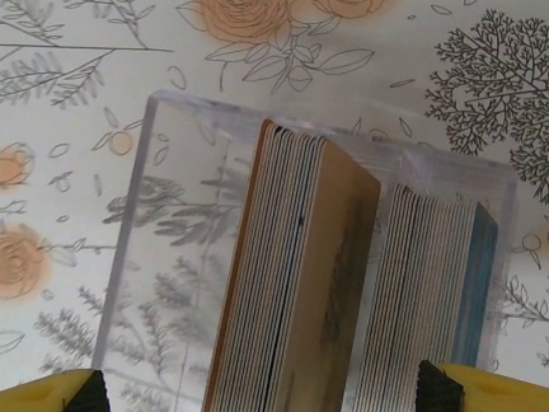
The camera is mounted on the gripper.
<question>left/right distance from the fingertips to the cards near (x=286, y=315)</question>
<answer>That's 0.6 centimeters right.</answer>
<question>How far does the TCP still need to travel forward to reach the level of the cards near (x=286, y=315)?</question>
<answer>2.3 centimeters more.</answer>
